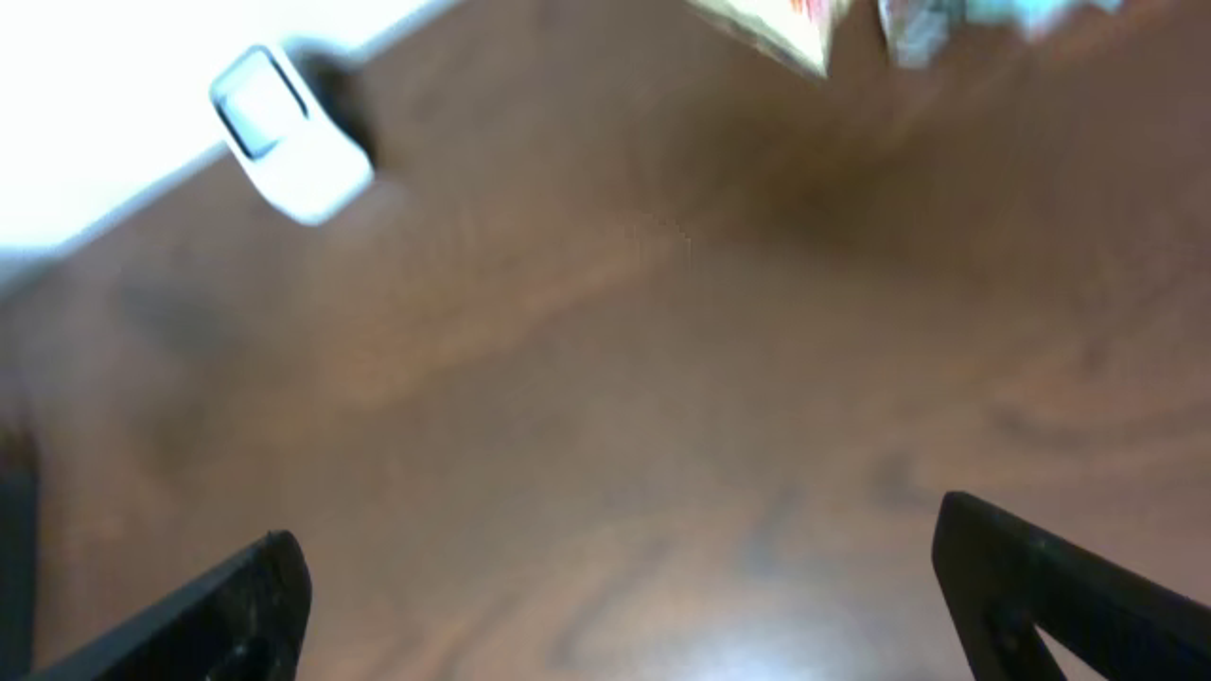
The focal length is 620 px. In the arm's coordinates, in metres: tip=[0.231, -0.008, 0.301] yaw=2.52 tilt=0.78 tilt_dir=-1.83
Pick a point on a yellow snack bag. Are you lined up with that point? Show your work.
Yellow snack bag: pixel (788, 27)
Going straight down, the gripper lands at: (768, 531)
Offset right in the picture ≈ 0.040 m
Offset up in the picture ≈ 0.317 m
Picture right, in the arm's axes = (cos(yaw), sin(yaw)) = (cos(2.52), sin(2.52)) = (-0.813, 0.582)
Picture up, in the arm's axes = (-sin(yaw), cos(yaw)) = (-0.582, -0.813)
Move = offset right × picture right + offset up × picture up = 0.040 × (-0.813, 0.582) + 0.317 × (-0.582, -0.813) = (-0.217, -0.234) m
Goal = tip + move = (0.231, -0.008) + (-0.217, -0.234) = (0.014, -0.242) m
Distance to move = √((-0.217)² + (-0.234)²) = 0.319 m
Lined up (within 0.02 m)? 0.319 ≥ 0.02, so no
